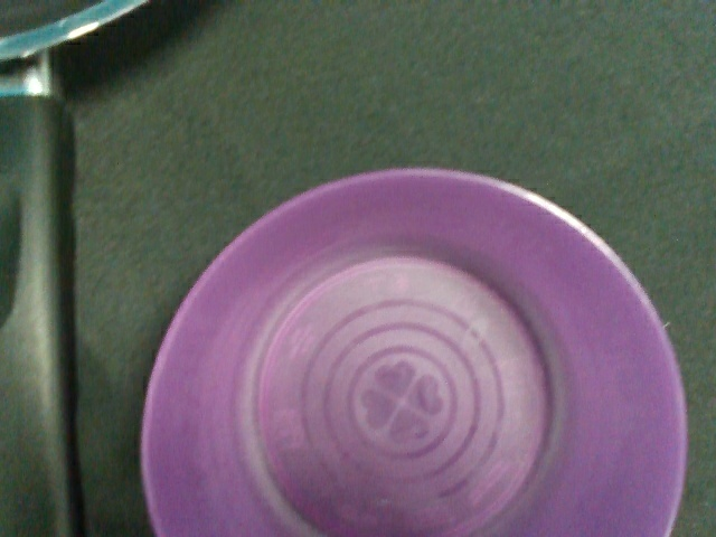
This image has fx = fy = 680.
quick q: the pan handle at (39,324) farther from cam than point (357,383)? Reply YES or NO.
NO
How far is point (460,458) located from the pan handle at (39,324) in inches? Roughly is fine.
5 inches
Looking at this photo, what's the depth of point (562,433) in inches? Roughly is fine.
7 inches
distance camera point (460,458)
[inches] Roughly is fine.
8 inches
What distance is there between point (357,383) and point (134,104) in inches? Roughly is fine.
4 inches
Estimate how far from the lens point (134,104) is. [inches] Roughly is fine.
8 inches
